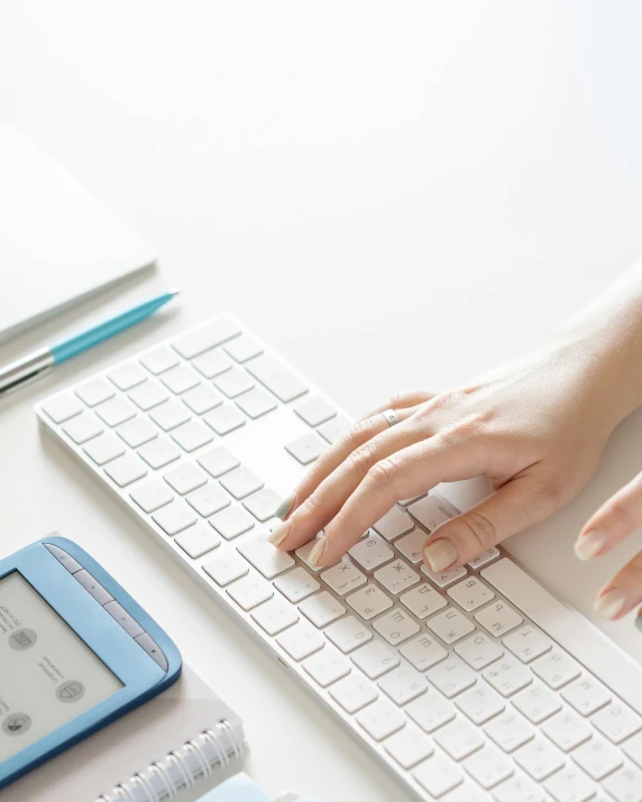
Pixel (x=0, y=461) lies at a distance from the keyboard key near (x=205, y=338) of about 112 millimetres.
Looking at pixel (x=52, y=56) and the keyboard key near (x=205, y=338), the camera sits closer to the keyboard key near (x=205, y=338).
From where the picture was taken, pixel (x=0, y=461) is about 752 millimetres away.
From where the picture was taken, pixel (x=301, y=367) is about 799 millimetres away.
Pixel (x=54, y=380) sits 793 millimetres from the camera.
